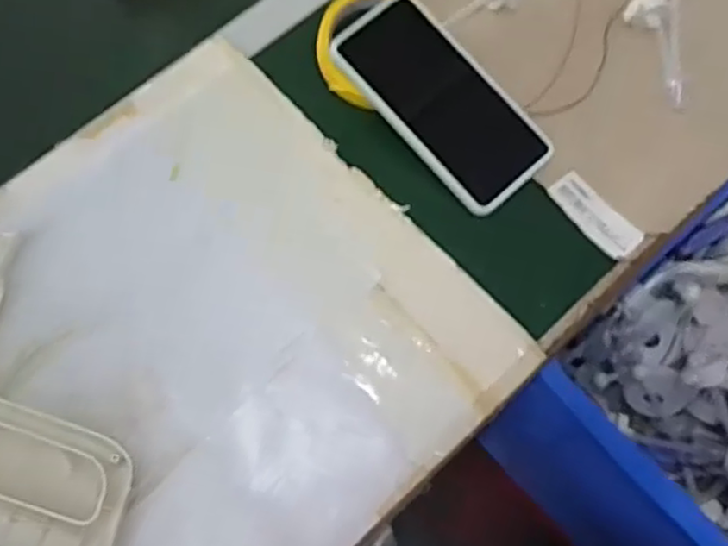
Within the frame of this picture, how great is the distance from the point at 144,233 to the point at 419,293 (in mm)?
200

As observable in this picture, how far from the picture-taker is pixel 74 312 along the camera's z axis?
1.490ft

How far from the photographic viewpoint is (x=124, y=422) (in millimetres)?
443

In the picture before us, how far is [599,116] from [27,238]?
0.430 meters

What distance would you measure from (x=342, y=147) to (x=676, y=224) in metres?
0.244

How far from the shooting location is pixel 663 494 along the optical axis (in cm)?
51.4

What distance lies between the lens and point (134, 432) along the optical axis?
43.5 centimetres

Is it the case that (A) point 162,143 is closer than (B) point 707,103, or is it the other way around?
(A) point 162,143

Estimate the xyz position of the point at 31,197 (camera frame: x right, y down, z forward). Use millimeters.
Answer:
(-237, -54, 464)

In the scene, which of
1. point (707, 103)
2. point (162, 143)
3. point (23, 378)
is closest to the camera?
point (23, 378)

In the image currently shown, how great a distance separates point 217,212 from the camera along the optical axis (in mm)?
496

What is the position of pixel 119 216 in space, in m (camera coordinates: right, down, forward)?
(-0.176, -0.040, 0.476)

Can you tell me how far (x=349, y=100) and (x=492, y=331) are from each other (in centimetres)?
19.9

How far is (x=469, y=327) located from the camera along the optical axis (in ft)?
1.574

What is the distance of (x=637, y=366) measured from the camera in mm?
639

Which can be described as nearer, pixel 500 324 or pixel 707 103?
pixel 500 324

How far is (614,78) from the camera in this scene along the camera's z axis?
1.822 feet

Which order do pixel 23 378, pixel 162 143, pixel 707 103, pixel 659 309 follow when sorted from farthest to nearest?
1. pixel 659 309
2. pixel 707 103
3. pixel 162 143
4. pixel 23 378

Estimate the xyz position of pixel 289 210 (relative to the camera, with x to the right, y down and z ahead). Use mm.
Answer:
(-57, -47, 507)

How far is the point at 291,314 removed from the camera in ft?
1.691

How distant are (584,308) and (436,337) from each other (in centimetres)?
10.5

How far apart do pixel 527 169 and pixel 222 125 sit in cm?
22.5
